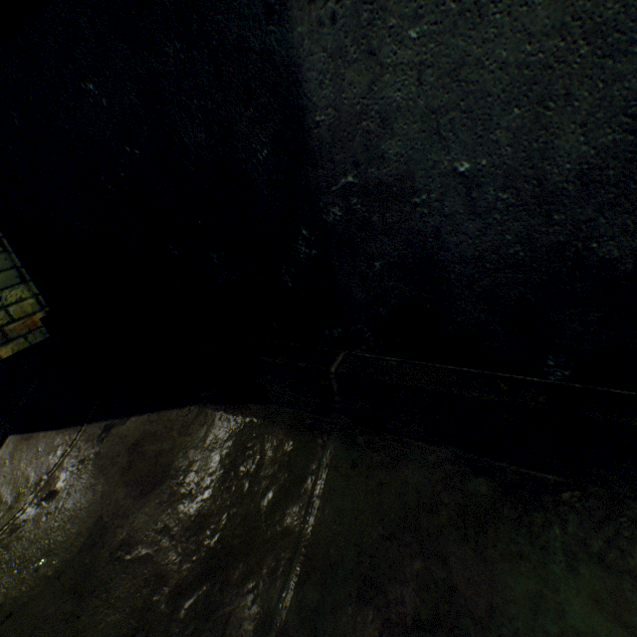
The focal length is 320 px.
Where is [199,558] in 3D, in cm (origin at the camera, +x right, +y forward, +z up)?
(-38, 102, -77)

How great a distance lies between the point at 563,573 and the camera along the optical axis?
0.73 metres

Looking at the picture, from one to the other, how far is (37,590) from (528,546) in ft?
5.12

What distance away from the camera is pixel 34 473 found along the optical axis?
1481 mm

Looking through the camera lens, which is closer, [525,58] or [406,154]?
[525,58]

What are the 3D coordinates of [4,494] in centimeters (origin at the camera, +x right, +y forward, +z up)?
(-144, 146, -80)

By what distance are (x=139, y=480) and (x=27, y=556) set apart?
0.46 metres

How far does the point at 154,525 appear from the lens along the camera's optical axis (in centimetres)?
114

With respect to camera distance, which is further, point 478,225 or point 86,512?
point 86,512

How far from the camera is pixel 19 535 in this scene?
128cm

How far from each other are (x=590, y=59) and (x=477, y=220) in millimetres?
307

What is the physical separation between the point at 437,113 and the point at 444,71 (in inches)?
2.8

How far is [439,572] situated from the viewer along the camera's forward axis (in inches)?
31.9

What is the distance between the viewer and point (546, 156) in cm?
63

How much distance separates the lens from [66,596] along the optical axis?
106 cm

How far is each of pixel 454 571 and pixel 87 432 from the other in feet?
5.34

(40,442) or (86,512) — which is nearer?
(86,512)

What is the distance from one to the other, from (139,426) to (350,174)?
54.0 inches

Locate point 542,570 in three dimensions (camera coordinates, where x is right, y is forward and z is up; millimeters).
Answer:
(525, 746, -591)

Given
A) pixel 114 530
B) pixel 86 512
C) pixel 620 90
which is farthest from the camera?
pixel 86 512

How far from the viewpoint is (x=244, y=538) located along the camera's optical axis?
3.34ft

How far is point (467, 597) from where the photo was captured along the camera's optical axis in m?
0.77

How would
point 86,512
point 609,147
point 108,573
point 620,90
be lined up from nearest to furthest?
point 620,90, point 609,147, point 108,573, point 86,512
